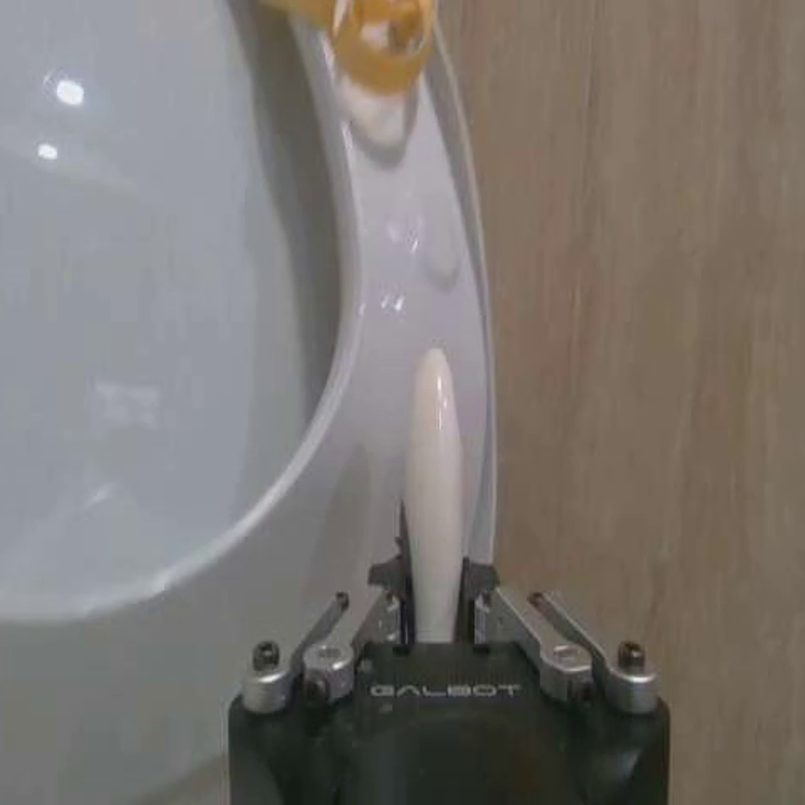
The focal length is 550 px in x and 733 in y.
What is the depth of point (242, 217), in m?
0.274
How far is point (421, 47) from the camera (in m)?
0.294
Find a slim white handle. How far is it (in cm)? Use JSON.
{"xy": [435, 468], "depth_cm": 16.9}
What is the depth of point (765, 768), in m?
0.374
